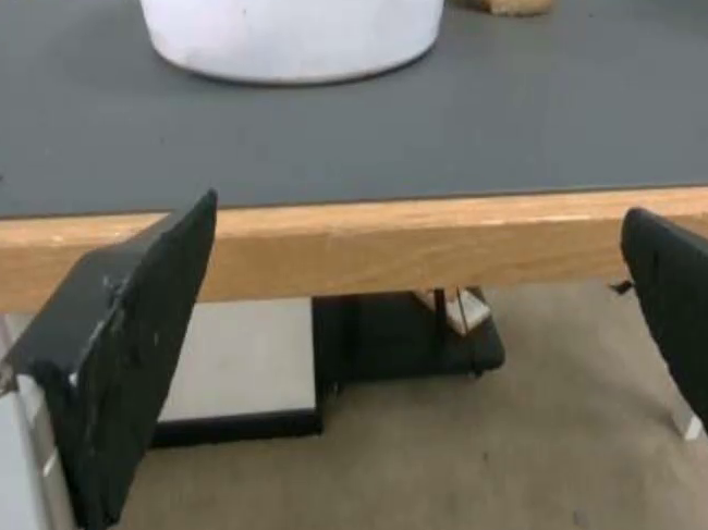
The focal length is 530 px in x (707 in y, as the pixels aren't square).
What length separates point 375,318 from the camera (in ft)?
4.402

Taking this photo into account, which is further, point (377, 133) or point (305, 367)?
point (305, 367)

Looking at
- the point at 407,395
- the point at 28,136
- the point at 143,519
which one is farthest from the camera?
the point at 407,395

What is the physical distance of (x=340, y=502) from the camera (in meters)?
1.061

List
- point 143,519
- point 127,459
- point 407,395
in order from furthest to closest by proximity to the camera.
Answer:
point 407,395 → point 143,519 → point 127,459

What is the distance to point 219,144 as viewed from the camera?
249 mm

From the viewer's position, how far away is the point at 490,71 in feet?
1.044

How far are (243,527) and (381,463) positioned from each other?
11.40 inches

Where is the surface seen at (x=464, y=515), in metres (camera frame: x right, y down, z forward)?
(0.216, 0.364, 1.036)

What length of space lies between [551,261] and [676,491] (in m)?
1.079

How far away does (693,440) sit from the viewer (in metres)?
1.151

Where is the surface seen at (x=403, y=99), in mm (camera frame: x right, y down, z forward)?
(27, -68, 285)

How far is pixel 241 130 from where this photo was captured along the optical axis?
0.258 m

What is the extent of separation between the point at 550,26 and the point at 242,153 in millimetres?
268

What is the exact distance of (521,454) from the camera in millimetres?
1125

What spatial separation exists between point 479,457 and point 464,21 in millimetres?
870

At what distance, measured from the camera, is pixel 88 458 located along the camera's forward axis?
8.3 cm

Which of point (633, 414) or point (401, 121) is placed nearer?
point (401, 121)

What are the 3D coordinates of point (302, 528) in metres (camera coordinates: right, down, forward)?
(-0.096, 0.374, 1.026)

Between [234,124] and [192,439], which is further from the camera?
[192,439]

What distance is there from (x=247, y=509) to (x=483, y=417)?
52.6cm

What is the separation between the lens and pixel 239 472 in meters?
1.115

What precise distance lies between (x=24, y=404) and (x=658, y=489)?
4.062 ft
